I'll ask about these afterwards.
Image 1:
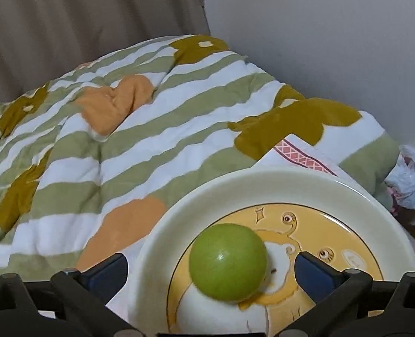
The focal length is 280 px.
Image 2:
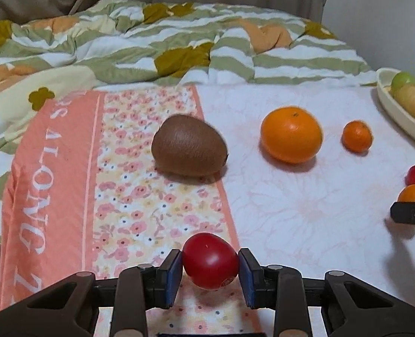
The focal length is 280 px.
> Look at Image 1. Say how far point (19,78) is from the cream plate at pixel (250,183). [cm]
121.2
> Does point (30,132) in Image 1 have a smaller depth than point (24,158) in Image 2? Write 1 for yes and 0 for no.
0
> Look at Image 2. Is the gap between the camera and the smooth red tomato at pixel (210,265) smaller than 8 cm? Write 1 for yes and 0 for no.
0
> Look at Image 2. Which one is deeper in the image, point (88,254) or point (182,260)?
point (88,254)
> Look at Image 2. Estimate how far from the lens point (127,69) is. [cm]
66.6
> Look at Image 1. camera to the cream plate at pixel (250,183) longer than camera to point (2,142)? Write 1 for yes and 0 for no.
0
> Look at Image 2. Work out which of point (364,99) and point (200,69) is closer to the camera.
point (364,99)
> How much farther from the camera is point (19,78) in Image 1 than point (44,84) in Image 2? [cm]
39.6
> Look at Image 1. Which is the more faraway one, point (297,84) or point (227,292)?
point (297,84)
